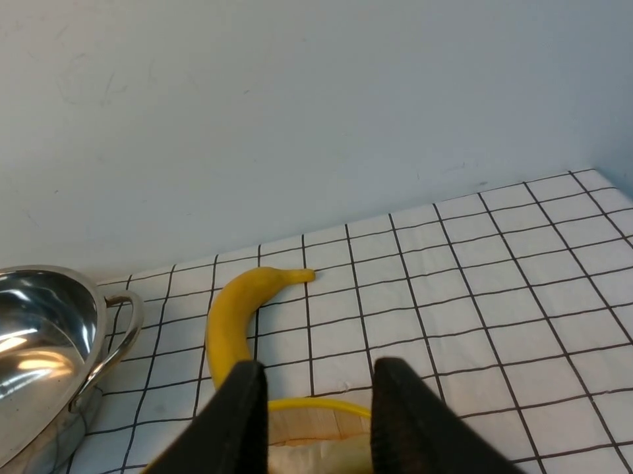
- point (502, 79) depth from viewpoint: 57.3 cm
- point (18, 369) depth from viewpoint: 55.6 cm
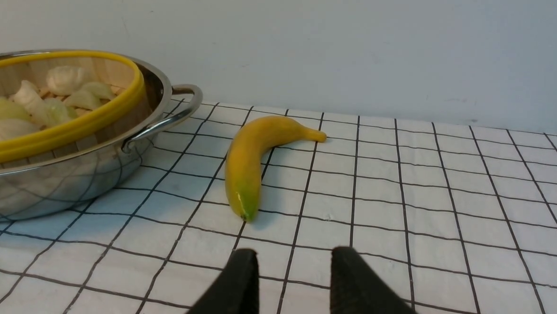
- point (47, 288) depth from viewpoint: 31.6 cm
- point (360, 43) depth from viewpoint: 53.6 cm
